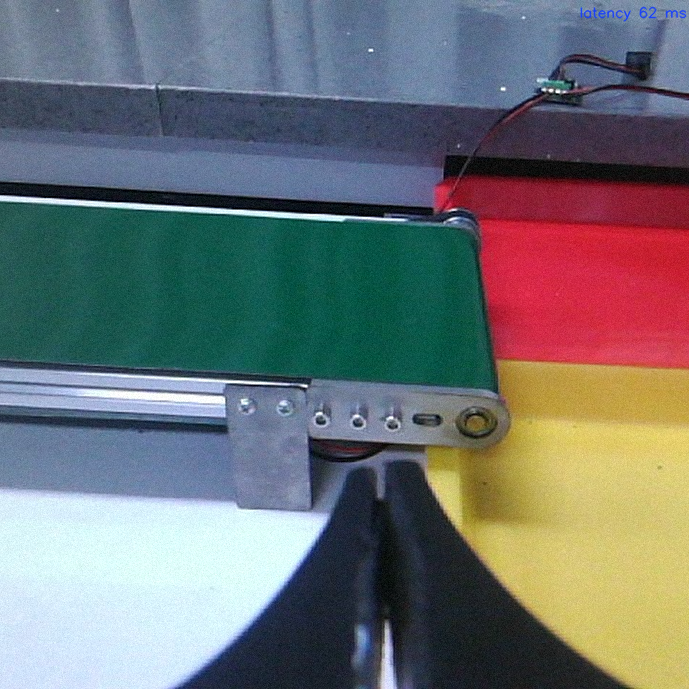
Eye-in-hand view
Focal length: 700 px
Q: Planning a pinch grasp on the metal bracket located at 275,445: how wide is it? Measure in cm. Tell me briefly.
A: The metal bracket located at 275,445: about 3.3 centimetres.
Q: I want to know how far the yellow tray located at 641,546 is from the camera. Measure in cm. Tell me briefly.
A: Depth: 30.2 centimetres.
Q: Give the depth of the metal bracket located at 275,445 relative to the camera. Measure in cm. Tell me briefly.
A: It's roughly 30.0 centimetres from the lens.
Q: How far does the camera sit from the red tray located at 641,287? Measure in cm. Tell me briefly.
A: The depth is 48.5 centimetres.
